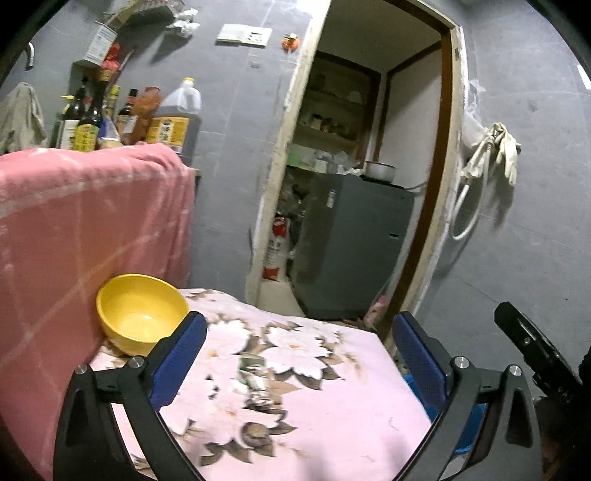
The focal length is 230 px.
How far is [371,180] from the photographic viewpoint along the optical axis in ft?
3.85

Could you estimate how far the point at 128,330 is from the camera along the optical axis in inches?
10.00

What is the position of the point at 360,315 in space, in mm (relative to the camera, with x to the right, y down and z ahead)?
(405, 419, 1368)

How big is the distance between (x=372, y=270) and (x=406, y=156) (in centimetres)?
83.2

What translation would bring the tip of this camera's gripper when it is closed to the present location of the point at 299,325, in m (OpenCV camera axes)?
(0.005, 0.100, 0.260)

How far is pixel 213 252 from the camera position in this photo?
0.71 meters

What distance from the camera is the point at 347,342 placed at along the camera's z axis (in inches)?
14.52

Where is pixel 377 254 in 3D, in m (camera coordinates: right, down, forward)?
(0.464, 0.031, 1.246)

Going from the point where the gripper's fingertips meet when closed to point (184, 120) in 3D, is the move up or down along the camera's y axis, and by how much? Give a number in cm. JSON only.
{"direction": "up", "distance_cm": 34.6}

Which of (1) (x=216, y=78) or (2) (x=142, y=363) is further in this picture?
(1) (x=216, y=78)

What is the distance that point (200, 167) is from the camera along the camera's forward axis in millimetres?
617

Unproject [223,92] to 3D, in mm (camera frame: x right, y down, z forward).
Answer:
(-226, -485, 552)

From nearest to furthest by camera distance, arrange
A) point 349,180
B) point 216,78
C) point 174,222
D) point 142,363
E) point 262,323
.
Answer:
point 142,363 → point 262,323 → point 174,222 → point 216,78 → point 349,180

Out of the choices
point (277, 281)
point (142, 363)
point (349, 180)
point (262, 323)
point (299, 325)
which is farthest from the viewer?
point (277, 281)

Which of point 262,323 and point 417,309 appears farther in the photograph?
point 417,309

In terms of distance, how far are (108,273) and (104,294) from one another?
0.099 ft

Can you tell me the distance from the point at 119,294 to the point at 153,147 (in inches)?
10.50

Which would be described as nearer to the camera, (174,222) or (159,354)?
(159,354)

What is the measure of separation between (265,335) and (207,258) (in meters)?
0.46

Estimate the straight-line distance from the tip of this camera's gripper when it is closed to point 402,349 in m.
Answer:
0.07

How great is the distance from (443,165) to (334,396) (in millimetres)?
994

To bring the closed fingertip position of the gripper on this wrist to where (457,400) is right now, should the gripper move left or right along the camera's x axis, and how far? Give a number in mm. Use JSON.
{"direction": "right", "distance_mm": 49}

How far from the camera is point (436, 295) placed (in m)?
0.92

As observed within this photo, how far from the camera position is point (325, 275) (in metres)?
1.22

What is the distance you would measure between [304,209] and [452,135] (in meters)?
1.12

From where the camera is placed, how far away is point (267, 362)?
0.971 feet

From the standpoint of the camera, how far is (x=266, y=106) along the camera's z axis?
0.60m
